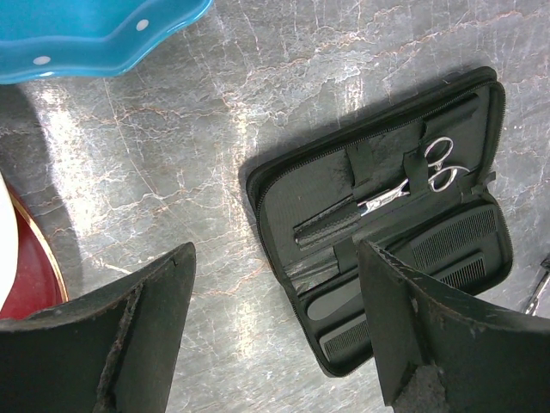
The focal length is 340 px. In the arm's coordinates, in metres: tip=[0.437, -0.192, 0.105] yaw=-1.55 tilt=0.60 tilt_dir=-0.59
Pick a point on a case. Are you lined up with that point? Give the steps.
Case: at (314, 197)
Going straight down, the gripper lands at: (227, 185)
Offset right in the image ≈ 0.062 m
Offset up in the image ≈ -0.015 m
Image right, in the arm's axes = (cos(yaw), sin(yaw)) = (cos(-1.55), sin(-1.55)) = (0.021, -1.000)
Image up, in the arm's axes = (-sin(yaw), cos(yaw)) = (1.000, 0.021)
Move = offset right · image right + offset up · image up = 0.062 · (0.021, -1.000) + (-0.015) · (1.000, 0.021) = (-0.014, -0.062) m
Target = tip + move = (0.437, -0.192) + (-0.014, -0.062) = (0.423, -0.254) m
Distance to move = √((-0.014)² + (-0.062)²) = 0.064 m
Lined up (within 0.02 m)? 0.064 ≥ 0.02, so no
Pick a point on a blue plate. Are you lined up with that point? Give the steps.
Blue plate: at (50, 38)
Going straight down, the gripper lands at: (227, 185)
Offset right in the image ≈ -0.081 m
Offset up in the image ≈ 0.089 m
Image right, in the arm's axes = (cos(yaw), sin(yaw)) = (cos(-1.55), sin(-1.55)) = (0.021, -1.000)
Image up, in the arm's axes = (-sin(yaw), cos(yaw)) = (1.000, 0.021)
Move = offset right · image right + offset up · image up = -0.081 · (0.021, -1.000) + 0.089 · (1.000, 0.021) = (0.087, 0.083) m
Target = tip + move = (0.437, -0.192) + (0.087, 0.083) = (0.524, -0.109) m
Distance to move = √(0.087² + 0.083²) = 0.120 m
Lined up (within 0.02 m)? 0.120 ≥ 0.02, so no
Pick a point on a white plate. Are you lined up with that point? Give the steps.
White plate: at (9, 223)
Going straight down, the gripper lands at: (227, 185)
Offset right in the image ≈ -0.110 m
Offset up in the image ≈ 0.011 m (as if seen from straight overhead; perspective puts the point's pixel below the landing spot)
Image right, in the arm's axes = (cos(yaw), sin(yaw)) = (cos(-1.55), sin(-1.55)) = (0.021, -1.000)
Image up, in the arm's axes = (-sin(yaw), cos(yaw)) = (1.000, 0.021)
Move = offset right · image right + offset up · image up = -0.110 · (0.021, -1.000) + 0.011 · (1.000, 0.021) = (0.009, 0.110) m
Target = tip + move = (0.437, -0.192) + (0.009, 0.110) = (0.446, -0.082) m
Distance to move = √(0.009² + 0.110²) = 0.110 m
Lined up (within 0.02 m)? 0.110 ≥ 0.02, so no
